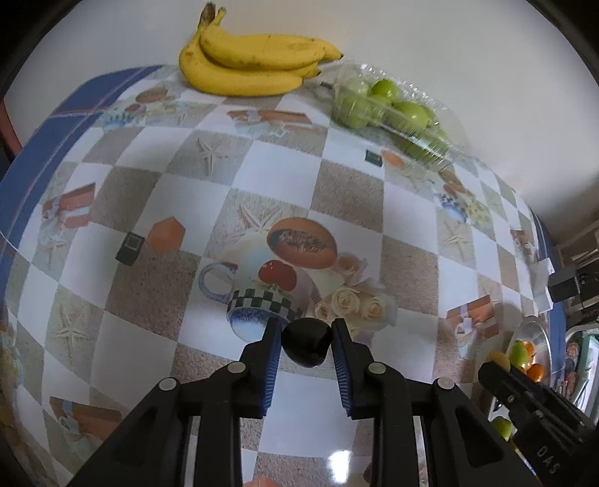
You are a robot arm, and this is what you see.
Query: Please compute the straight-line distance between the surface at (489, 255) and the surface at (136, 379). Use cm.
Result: 38.5 centimeters
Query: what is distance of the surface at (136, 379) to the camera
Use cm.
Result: 11.2 centimeters
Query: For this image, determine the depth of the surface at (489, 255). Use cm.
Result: 22.8 centimeters
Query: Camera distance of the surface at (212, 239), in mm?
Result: 157 millimeters
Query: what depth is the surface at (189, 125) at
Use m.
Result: 0.189 meters
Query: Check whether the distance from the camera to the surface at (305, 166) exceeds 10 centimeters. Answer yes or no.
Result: yes
